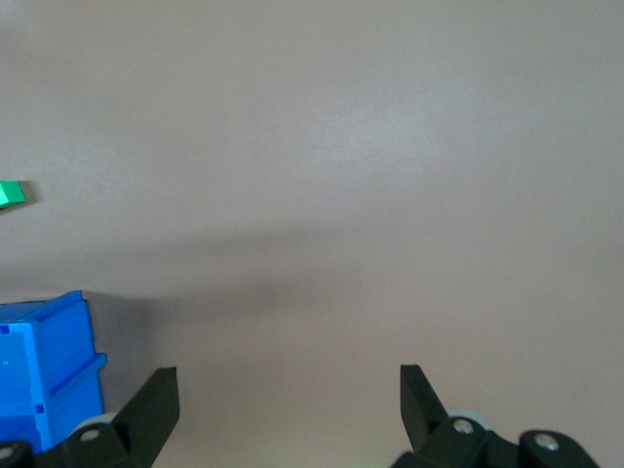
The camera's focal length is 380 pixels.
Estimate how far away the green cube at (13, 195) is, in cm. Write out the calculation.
Physical span ~ 4.1 cm
Edges: (13, 180), (13, 206)
Span in pixels = 206 - 180 = 26 px
Distance = focal length * physical span / span in pixels = 380 * 4.1 / 26 = 59.9 cm
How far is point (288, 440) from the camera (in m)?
0.672
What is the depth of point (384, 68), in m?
0.571
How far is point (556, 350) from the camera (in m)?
0.631
